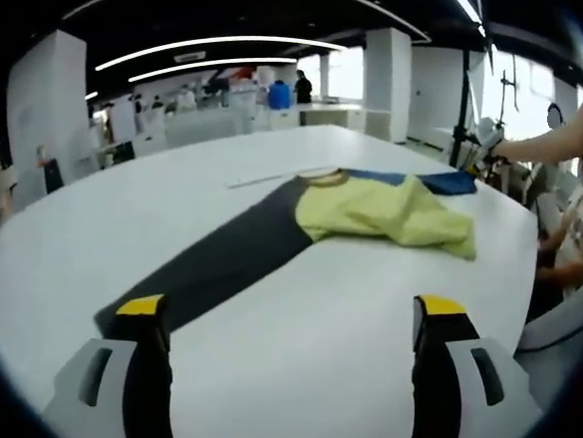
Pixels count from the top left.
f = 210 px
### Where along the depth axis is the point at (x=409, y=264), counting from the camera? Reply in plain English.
The point at (x=409, y=264) lies at roughly 25.3 centimeters from the camera.

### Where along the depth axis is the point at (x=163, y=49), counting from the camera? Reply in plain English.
The point at (x=163, y=49) lies at roughly 296.1 centimeters from the camera.

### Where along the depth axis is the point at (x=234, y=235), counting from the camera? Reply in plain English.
The point at (x=234, y=235) lies at roughly 32.3 centimeters from the camera.

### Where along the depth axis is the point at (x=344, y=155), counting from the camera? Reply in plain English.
The point at (x=344, y=155) lies at roughly 64.1 centimeters from the camera.

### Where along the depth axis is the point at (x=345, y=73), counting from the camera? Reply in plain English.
The point at (x=345, y=73) lies at roughly 433.9 centimeters from the camera.

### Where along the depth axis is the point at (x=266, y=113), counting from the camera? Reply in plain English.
The point at (x=266, y=113) lies at roughly 219.2 centimeters from the camera.

